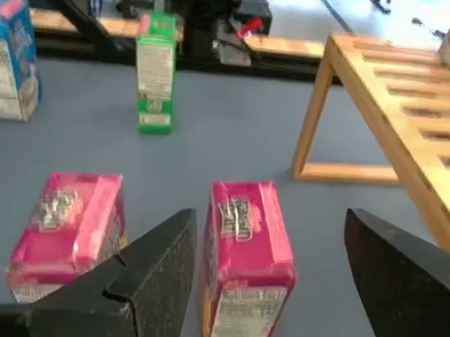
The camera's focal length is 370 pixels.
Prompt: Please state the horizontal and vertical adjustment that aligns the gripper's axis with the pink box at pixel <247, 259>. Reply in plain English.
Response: Correction is 0.8 centimeters left and 5.1 centimeters down.

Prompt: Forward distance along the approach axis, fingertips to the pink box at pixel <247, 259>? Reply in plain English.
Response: It's 6.3 centimeters.

